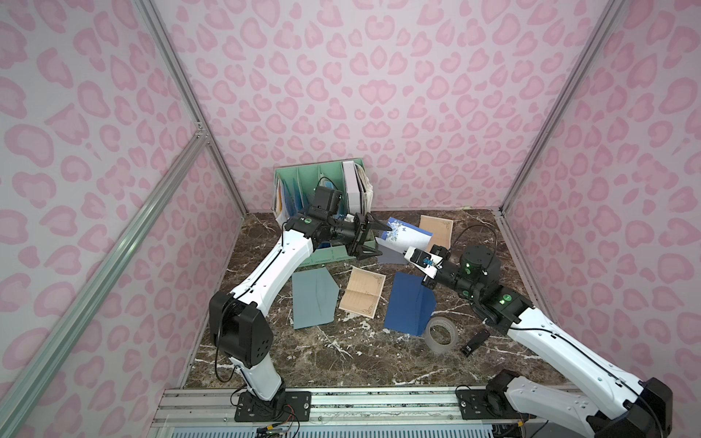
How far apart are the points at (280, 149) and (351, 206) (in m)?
0.359
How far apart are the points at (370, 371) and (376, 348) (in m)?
0.071
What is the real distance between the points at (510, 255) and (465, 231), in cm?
19.4
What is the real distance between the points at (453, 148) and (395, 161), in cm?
22.1
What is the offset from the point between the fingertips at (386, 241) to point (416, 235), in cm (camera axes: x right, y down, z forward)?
8.1, -1.6, 0.3
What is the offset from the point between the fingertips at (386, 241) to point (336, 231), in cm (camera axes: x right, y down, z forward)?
-13.0, -2.5, -6.0
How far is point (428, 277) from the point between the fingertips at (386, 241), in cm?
16.4
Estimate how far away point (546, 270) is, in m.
1.020
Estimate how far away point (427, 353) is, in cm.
84.4
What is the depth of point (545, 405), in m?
0.544
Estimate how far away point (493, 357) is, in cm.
83.3
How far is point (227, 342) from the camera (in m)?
0.478
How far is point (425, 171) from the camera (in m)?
1.128
